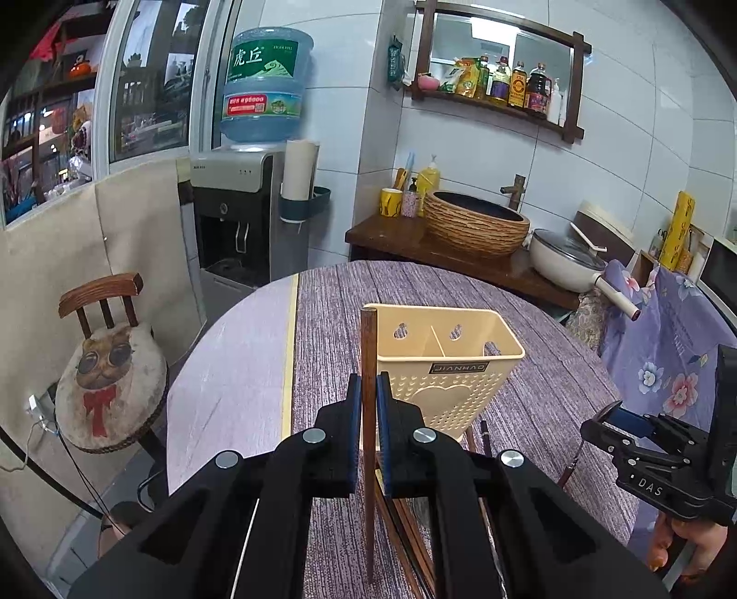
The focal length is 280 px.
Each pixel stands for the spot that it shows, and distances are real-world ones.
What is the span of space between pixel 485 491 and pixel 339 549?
225mm

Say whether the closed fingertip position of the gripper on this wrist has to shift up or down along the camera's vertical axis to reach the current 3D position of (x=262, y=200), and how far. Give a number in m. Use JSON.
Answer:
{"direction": "up", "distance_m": 0.327}

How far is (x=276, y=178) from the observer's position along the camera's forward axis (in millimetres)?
682

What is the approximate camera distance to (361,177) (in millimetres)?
873

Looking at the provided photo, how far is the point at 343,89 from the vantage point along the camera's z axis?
0.690m

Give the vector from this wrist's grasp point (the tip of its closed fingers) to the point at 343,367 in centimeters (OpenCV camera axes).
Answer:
(-3.7, 4.7, 26.1)

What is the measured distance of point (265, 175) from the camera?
25.36 inches

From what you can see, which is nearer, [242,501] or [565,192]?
[242,501]

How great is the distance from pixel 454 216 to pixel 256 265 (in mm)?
616

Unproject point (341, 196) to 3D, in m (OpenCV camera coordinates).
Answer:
(-0.093, -0.376, 0.888)

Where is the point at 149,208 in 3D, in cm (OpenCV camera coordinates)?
(-65.6, -30.3, 61.4)

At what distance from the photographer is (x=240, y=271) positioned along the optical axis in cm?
89.4

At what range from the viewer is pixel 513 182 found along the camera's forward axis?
0.992 metres

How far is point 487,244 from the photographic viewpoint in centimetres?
78.5

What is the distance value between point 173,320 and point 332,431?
1.026 meters

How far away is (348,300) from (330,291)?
4.6 centimetres

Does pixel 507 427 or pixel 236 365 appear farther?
pixel 236 365

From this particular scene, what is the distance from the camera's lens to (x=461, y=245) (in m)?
0.826

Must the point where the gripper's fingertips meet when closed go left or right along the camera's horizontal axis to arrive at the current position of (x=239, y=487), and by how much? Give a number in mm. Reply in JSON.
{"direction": "left", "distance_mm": 33}

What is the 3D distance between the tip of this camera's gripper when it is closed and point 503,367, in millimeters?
153

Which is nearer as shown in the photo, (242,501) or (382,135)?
(242,501)

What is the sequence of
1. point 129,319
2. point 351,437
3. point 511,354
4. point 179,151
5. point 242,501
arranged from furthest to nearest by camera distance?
point 179,151
point 129,319
point 511,354
point 351,437
point 242,501

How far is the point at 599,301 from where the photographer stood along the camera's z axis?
0.682 meters

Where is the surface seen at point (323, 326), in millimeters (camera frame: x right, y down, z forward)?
(-76, 28, 461)

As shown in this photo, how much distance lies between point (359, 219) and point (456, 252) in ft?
1.189

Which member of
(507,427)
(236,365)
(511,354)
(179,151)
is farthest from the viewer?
(179,151)

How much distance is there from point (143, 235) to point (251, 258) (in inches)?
14.45
